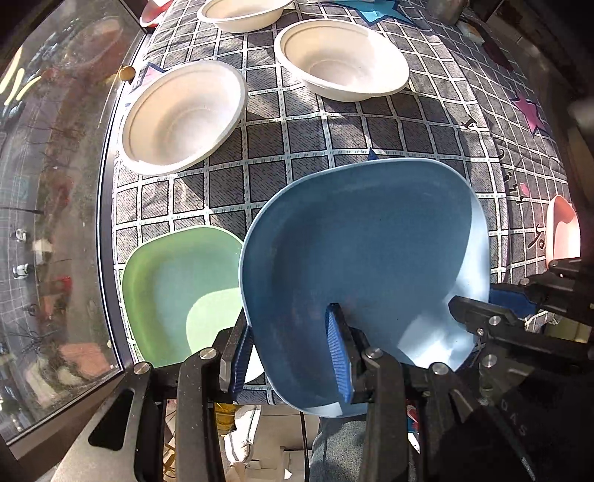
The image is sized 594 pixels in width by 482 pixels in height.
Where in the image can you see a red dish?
[154, 13]

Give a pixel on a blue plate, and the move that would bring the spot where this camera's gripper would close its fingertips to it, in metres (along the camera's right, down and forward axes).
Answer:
(364, 252), offset (0.038, -0.034, -0.014)

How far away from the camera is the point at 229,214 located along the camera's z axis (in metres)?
0.189

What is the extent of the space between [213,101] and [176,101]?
4.7 centimetres

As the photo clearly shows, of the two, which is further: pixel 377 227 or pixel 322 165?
pixel 322 165

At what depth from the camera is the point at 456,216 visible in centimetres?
10.7

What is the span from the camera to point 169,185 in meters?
0.191

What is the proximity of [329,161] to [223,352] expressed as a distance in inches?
6.69

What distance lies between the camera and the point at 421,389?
2.17 inches

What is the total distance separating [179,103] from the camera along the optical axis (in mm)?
188

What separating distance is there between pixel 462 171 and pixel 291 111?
189mm

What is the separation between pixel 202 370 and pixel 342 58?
296mm

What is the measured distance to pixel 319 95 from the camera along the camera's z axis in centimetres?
18.5

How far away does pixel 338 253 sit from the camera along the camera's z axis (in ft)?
0.381

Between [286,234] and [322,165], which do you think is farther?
[322,165]

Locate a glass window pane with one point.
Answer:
(48, 185)

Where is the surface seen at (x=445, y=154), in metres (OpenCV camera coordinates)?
(0.159, -0.101, 0.182)

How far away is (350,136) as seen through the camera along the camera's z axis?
0.606ft

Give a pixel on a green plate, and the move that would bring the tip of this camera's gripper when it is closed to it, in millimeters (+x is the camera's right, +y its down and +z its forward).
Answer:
(178, 285), offset (-105, -3, 61)

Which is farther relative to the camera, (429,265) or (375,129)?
(375,129)

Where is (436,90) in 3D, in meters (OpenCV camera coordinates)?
(0.171, -0.192, 0.179)
